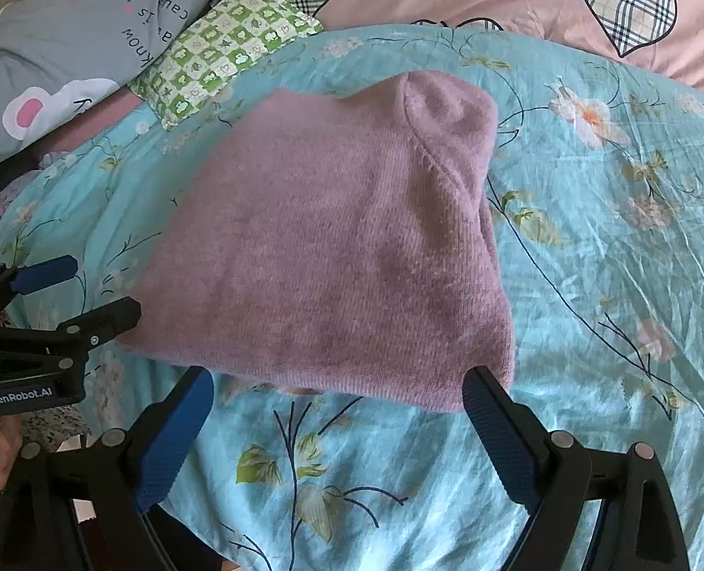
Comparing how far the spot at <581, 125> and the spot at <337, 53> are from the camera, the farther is the spot at <337, 53>.
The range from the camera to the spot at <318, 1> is 47 cm.
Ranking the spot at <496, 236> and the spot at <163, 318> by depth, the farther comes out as the spot at <496, 236>.
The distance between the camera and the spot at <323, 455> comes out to 15 cm.
